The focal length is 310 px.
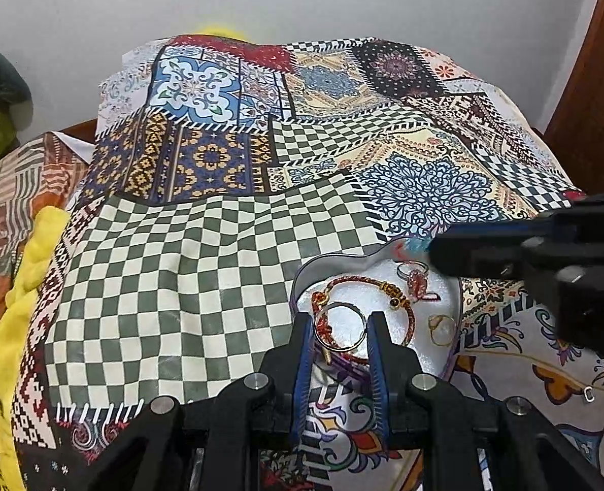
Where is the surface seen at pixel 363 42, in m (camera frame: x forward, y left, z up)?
(0.602, -0.128, 0.469)

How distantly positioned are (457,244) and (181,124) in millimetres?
339

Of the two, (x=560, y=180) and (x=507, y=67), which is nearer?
(x=560, y=180)

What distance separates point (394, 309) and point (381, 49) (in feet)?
2.102

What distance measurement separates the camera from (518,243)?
86 millimetres

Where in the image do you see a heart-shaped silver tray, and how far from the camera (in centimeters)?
(443, 303), 16.6 centimeters

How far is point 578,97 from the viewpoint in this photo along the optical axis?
1.188 metres

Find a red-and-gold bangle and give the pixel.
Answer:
(372, 280)

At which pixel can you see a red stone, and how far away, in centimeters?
[415, 272], 18.4 centimeters

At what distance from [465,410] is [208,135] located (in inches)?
14.30

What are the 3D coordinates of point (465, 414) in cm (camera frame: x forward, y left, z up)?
(5.9, -3.8, -4.1)

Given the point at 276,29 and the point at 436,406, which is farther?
the point at 276,29

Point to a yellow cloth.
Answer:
(27, 303)

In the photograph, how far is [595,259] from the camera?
0.182 ft

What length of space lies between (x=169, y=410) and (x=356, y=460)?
116 millimetres

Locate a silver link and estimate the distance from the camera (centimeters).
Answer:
(589, 394), 10.8 centimeters

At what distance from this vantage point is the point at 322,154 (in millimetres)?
348

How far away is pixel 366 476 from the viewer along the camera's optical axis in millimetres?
126

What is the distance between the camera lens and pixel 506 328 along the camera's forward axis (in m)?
0.155

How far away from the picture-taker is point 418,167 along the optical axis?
0.943ft

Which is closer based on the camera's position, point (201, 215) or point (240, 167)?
point (201, 215)

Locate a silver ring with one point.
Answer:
[341, 318]

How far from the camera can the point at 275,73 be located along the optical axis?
48.6cm
